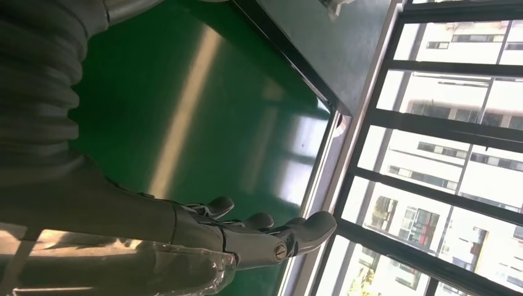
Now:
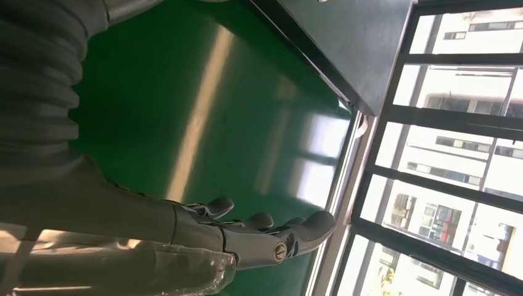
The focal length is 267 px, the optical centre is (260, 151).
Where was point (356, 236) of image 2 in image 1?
[337, 237]
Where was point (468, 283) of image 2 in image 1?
[443, 284]
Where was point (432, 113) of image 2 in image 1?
[414, 119]
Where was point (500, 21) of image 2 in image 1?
[481, 34]
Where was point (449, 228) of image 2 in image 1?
[428, 231]
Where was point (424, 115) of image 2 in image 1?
[406, 120]
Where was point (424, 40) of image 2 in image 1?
[408, 47]
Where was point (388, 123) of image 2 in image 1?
[371, 126]
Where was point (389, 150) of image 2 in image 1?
[372, 153]
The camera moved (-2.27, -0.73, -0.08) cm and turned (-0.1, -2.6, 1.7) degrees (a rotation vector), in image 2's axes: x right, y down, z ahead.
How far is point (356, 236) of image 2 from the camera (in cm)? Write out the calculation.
Same point in image 1: (337, 237)
Lens distortion: small
Corrected for the turn = (337, 237) rotated by (0.1, 2.6, -1.7) degrees = (353, 235)
Shift in x = 353 - 356 = -3 px, too small to triangulate
Depth: about 242.6 cm
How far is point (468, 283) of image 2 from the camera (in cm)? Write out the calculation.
Same point in image 1: (443, 284)
Lens distortion: small
Corrected for the turn = (443, 284) rotated by (0.1, 2.6, -1.7) degrees = (465, 282)
Shift in x = 465 - 468 = -3 px, too small to triangulate
Depth: about 195.6 cm
